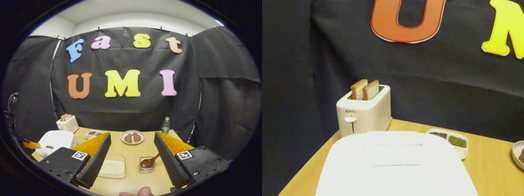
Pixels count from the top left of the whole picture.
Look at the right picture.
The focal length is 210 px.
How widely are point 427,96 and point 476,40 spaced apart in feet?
1.030

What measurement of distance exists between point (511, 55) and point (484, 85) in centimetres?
17.3

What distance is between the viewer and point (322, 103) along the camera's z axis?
91.9 cm

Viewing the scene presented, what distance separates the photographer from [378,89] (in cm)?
64.7

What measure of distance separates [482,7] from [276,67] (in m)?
0.796

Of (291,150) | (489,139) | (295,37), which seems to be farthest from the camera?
(291,150)

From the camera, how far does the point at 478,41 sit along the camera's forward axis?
2.225 ft

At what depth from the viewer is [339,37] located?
0.790 m

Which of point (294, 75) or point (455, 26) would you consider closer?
point (455, 26)

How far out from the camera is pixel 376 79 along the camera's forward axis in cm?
82.2

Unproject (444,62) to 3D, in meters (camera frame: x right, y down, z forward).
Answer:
(0.184, -0.158, 0.735)

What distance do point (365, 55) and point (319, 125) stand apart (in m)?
0.440

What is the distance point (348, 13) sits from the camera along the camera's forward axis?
0.750 meters

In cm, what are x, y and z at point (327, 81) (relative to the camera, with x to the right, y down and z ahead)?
(-29.6, -9.8, 87.7)

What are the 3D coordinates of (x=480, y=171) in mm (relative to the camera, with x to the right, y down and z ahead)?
(235, 220, 471)

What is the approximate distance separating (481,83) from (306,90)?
727 mm

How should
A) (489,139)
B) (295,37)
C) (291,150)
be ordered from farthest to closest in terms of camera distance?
1. (291,150)
2. (295,37)
3. (489,139)

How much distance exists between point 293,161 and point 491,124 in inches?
35.71

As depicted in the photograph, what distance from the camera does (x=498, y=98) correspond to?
27.72 inches

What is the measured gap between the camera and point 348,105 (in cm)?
54.6

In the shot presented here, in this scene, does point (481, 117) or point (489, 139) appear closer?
point (489, 139)

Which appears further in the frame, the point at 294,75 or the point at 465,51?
the point at 294,75

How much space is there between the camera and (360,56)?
80.6 cm
